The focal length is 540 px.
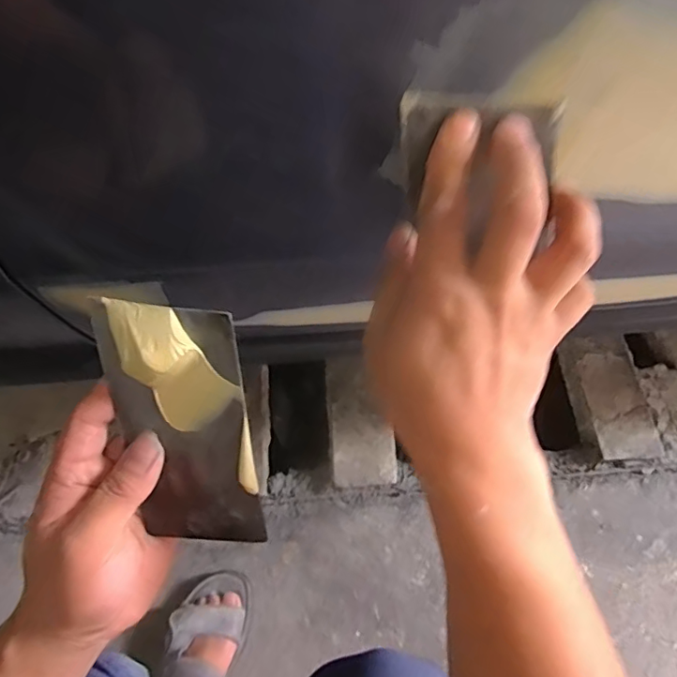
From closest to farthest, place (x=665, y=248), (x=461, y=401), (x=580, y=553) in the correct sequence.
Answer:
(x=461, y=401) → (x=665, y=248) → (x=580, y=553)

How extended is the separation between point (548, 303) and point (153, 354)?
181 millimetres

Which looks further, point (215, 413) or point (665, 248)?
point (665, 248)

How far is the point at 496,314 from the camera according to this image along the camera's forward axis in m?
0.23

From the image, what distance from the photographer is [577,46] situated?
22.0 cm

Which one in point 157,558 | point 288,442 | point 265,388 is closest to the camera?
point 157,558

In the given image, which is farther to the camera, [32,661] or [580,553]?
[580,553]

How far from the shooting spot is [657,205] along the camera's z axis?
0.31 metres

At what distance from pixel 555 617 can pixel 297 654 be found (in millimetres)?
603

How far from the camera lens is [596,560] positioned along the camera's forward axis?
780 mm

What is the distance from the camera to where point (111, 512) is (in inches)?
10.33

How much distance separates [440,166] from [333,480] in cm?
70.6

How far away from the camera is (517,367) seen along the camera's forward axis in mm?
241

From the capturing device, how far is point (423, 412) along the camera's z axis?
0.24 m

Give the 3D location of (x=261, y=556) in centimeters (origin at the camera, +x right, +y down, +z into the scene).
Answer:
(-11.5, 32.3, 79.8)

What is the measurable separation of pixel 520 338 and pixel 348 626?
2.153ft

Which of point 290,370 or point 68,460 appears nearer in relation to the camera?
point 68,460

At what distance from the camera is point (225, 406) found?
0.26 metres

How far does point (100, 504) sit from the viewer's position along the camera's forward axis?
0.26 meters

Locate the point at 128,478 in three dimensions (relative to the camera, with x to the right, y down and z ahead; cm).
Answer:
(-10.5, 7.0, 27.0)

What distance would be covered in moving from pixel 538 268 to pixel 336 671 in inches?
19.25

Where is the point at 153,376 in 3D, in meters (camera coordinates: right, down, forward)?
(-0.087, 0.018, 0.253)

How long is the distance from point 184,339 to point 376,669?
42.5cm
